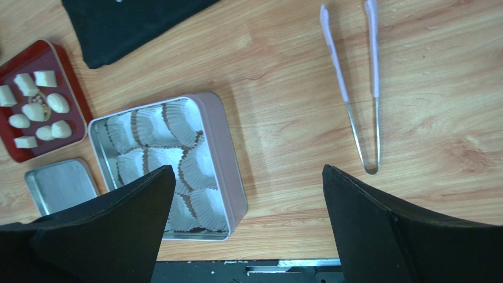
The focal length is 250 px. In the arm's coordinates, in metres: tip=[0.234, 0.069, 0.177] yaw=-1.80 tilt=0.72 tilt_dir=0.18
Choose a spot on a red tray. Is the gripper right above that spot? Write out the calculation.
Red tray: pixel (44, 56)
Where the gripper would land: (294, 123)
Offset right in the image ≈ -0.409 m
Offset up in the image ≈ 0.091 m
Image right, in the arm's axes = (cos(yaw), sin(yaw)) = (cos(-1.80), sin(-1.80)) = (-0.227, -0.974)
Image up, in the arm's axes = (-sin(yaw), cos(yaw)) = (0.974, -0.227)
Move = offset right · image right + offset up · image up = -0.409 · (-0.227, -0.974) + 0.091 · (0.974, -0.227) = (0.181, 0.378) m
Goal = tip + move = (0.234, 0.069) + (0.181, 0.378) = (0.415, 0.447) m
Distance to move = √(0.181² + 0.378²) = 0.419 m
Lined up (within 0.02 m)? 0.419 ≥ 0.02, so no
